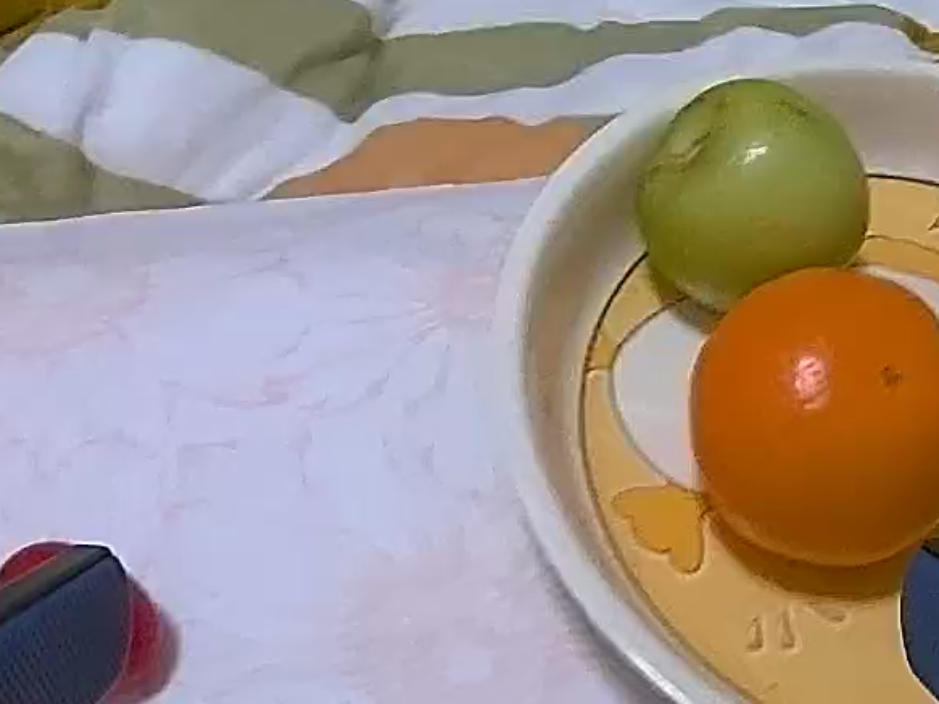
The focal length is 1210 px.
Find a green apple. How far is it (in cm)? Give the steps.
Position in the image: (757, 187)
Edges: (639, 228), (853, 146)
Span in the image = √((853 − 639)² + (228 − 146)²) = 229 px
Physical span ≈ 5.1 cm
Depth = focal length × physical span ÷ span in the image = 1210 × 5.1 ÷ 229 = 26.9 cm
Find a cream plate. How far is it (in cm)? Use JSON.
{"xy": [793, 661], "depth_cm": 22.7}
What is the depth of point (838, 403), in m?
0.21
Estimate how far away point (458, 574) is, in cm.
24.5
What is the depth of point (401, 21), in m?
0.68
